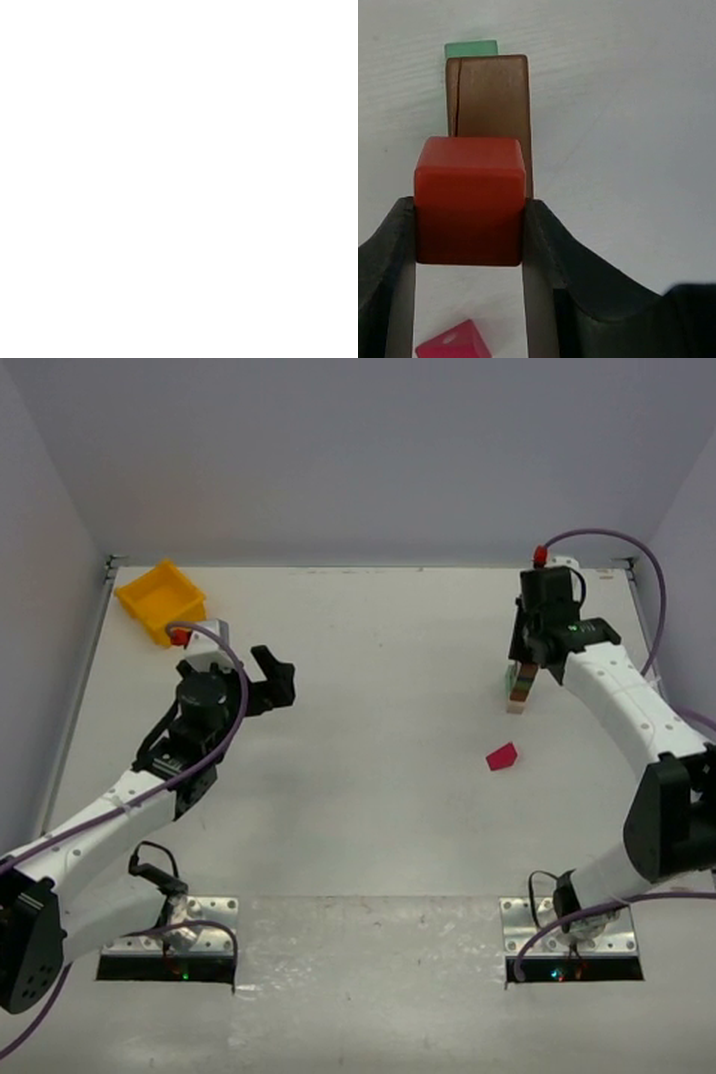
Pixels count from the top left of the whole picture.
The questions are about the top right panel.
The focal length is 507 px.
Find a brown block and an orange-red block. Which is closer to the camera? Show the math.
Brown block: pixel (494, 96), depth ≈ 17.7 cm
Orange-red block: pixel (470, 199), depth ≈ 13.3 cm
Comparison: 13.3 < 17.7
Closer: orange-red block
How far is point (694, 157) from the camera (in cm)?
32.2
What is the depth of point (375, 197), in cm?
31.1
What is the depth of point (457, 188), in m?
0.13
